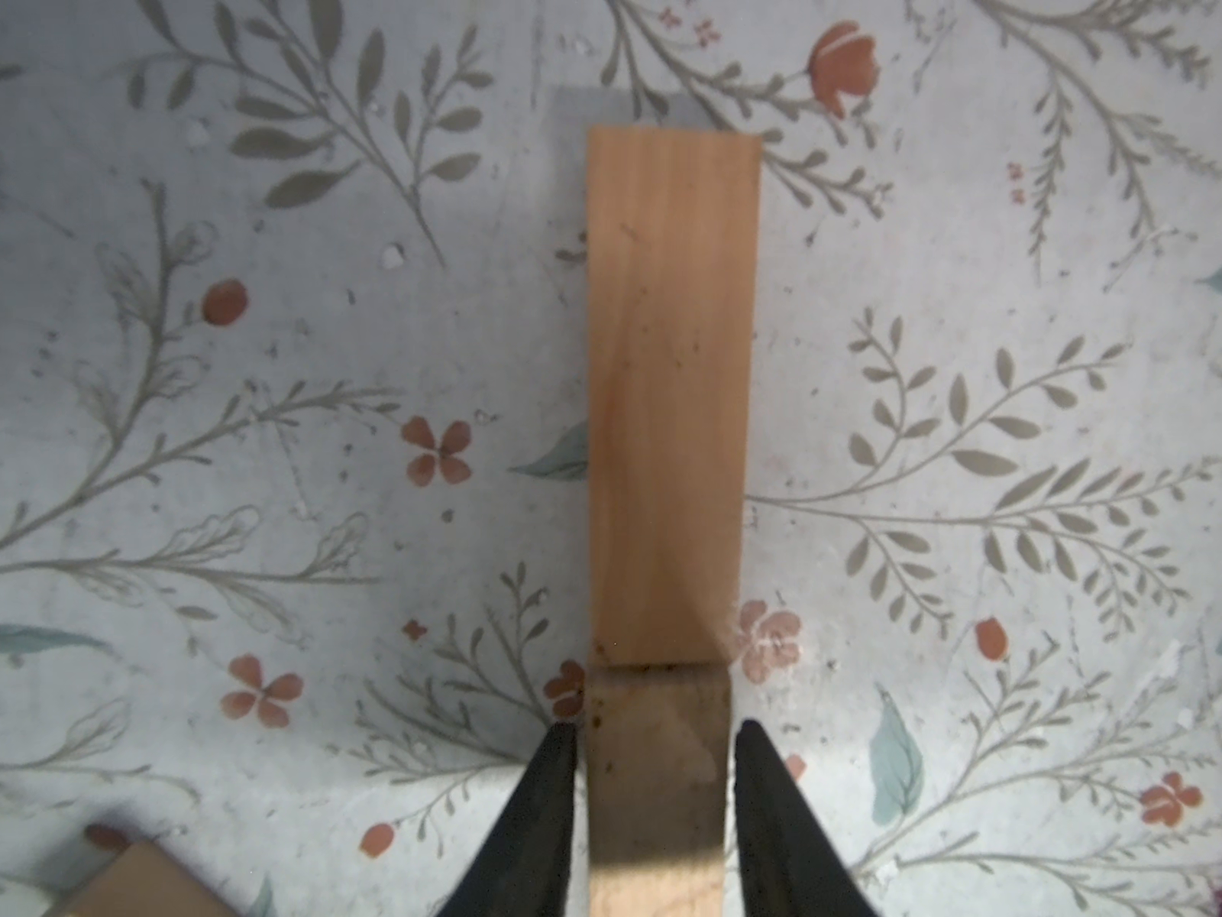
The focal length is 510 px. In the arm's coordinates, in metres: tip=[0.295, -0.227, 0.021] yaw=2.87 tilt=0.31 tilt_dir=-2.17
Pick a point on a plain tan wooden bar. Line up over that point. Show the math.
Plain tan wooden bar: pixel (657, 801)
Where the gripper would land: (651, 747)
Error right in the image ≈ 0.000 m
Error up in the image ≈ -0.001 m
Image right, in the arm's axes = (cos(yaw), sin(yaw)) = (cos(2.87), sin(2.87)) = (-0.963, 0.268)
Image up, in the arm's axes = (-sin(yaw), cos(yaw)) = (-0.268, -0.963)
Move = error right × image right + error up × image up = 0.000 × (-0.963, 0.268) + (-0.001) × (-0.268, -0.963) = (0.000, 0.001) m
New position = tip + move = (0.295, -0.227) + (0.000, 0.001) = (0.295, -0.226) m
Length of the move = √(0.000² + 0.001²) = 0.001 m
Lined up to begin with (within 0.02 m)? 0.001 < 0.02, so yes
